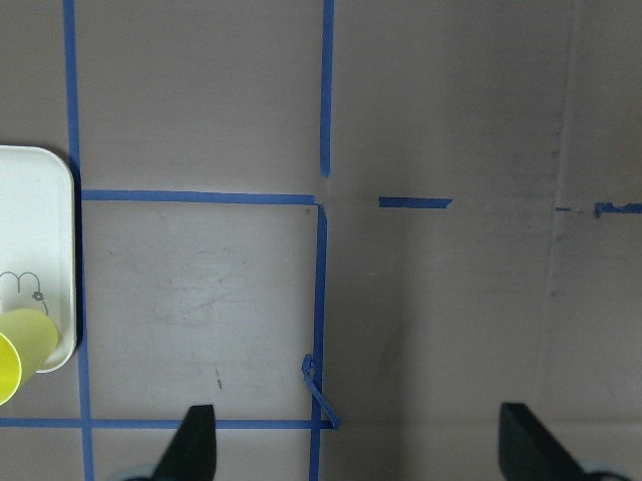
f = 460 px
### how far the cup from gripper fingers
0.38 m

